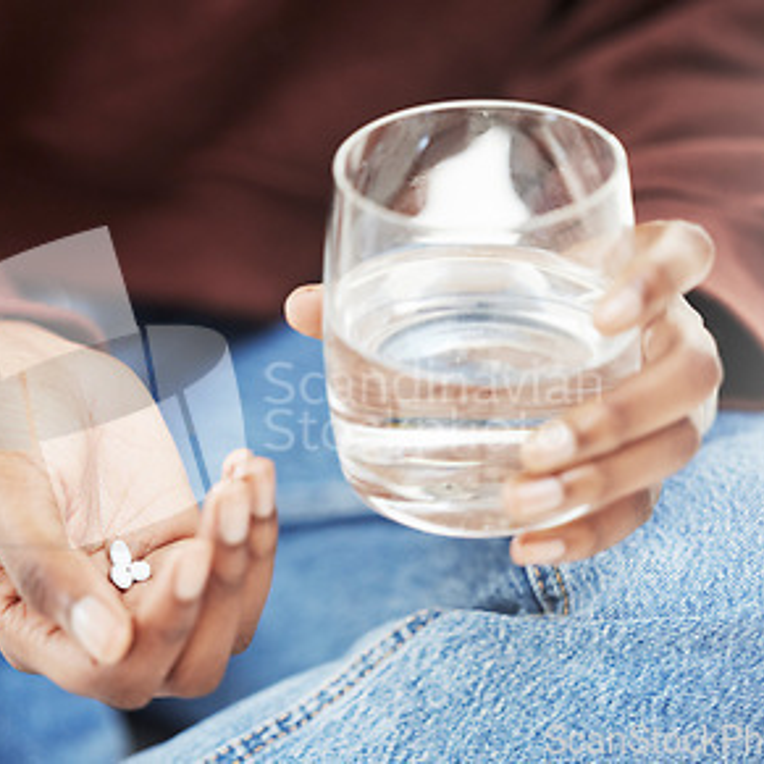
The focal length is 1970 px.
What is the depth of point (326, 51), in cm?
71.0
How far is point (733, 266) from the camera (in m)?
0.64
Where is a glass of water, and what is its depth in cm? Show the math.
Location: (466, 300)
Endpoints: (418, 526), (513, 106)
Apparent span = √((513 - 418)² + (526 - 106)²) = 431 px
True span ≈ 10.8 cm
Depth = focal length · true span / apparent span = 1970 · 10.8 / 431 = 49.4 cm
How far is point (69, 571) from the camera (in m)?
0.49
